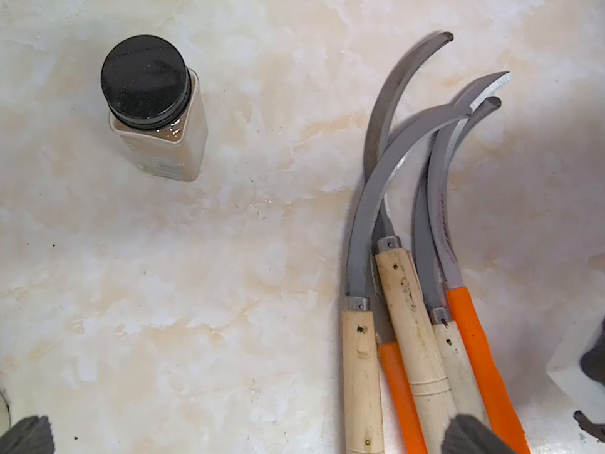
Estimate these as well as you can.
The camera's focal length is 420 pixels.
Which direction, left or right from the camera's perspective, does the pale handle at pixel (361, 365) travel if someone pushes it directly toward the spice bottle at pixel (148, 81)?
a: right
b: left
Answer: b
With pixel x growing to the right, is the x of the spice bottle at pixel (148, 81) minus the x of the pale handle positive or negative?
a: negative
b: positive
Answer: a
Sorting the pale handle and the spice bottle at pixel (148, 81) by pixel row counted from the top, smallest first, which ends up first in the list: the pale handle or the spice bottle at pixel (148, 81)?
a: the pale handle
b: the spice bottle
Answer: b
